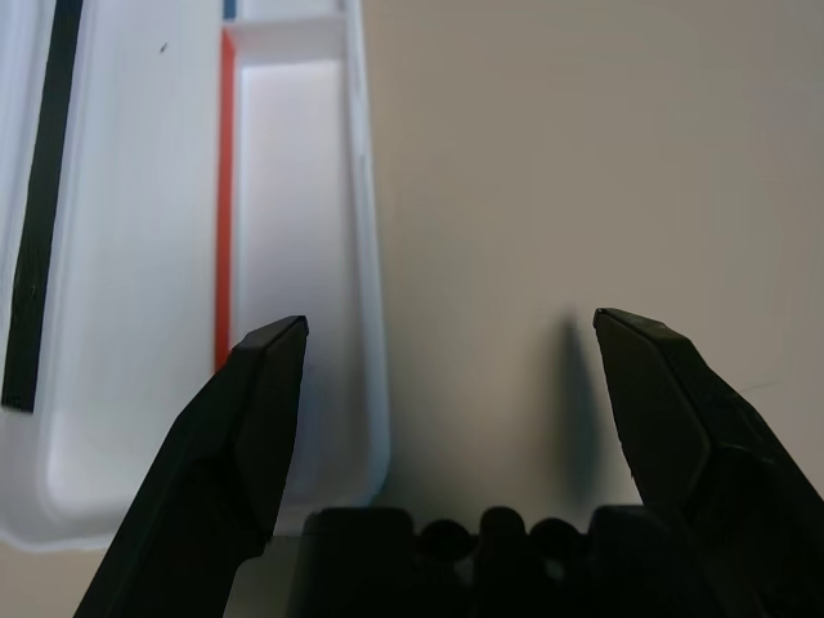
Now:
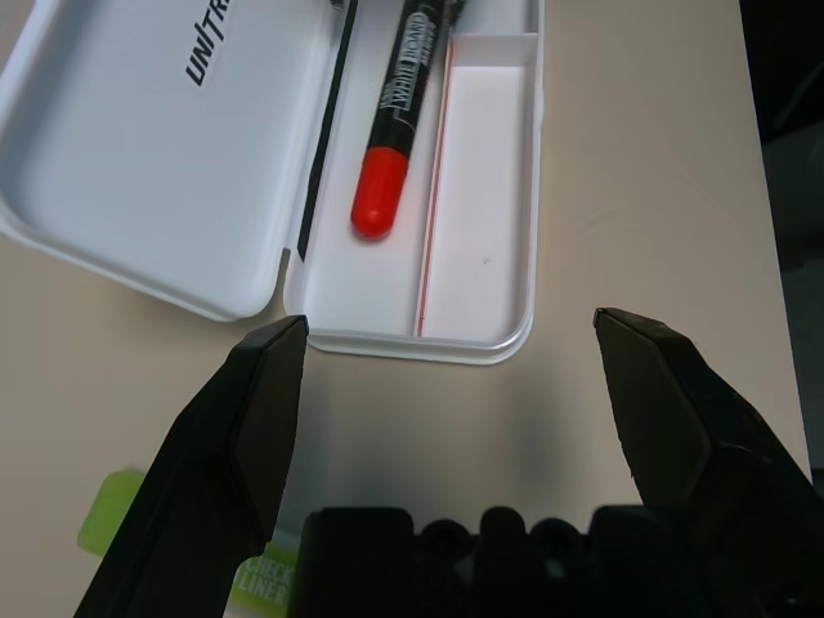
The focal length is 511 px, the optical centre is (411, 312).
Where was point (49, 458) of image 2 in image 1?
out of view
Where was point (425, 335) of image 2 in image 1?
hidden
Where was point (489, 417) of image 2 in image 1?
out of view
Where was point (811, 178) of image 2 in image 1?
out of view
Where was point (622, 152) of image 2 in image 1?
[797, 292]
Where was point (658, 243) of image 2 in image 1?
out of view
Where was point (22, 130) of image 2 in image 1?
out of view
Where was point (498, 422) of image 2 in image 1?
out of view
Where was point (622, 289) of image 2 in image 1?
hidden
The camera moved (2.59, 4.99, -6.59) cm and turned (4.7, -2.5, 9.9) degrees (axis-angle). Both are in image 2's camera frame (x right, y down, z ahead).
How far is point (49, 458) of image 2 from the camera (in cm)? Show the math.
In image 1: out of view, so can't triangulate
Depth by eye: about 17.3 cm
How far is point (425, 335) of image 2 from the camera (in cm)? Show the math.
In image 1: hidden, so can't triangulate
Depth by eye: about 17.6 cm
